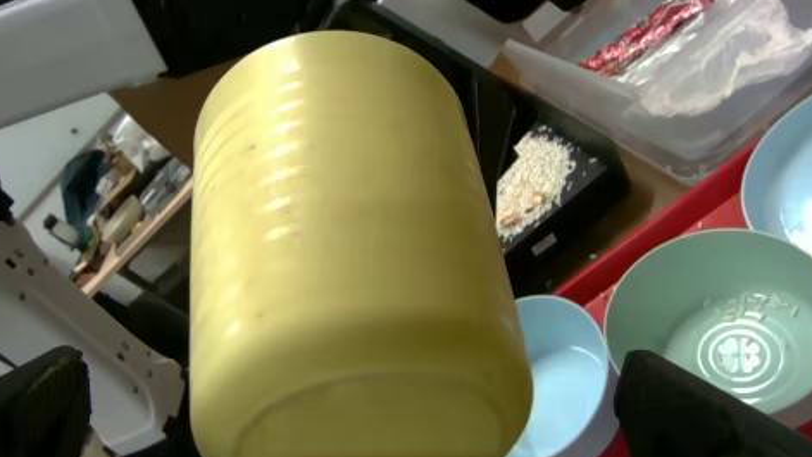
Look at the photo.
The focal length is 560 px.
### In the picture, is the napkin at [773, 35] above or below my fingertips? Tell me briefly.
The napkin at [773, 35] appears above the fingertips in the picture.

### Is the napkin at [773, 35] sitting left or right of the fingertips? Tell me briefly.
Right, as far as I can tell.

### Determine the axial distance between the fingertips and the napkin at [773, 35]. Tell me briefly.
33.2 cm ahead.

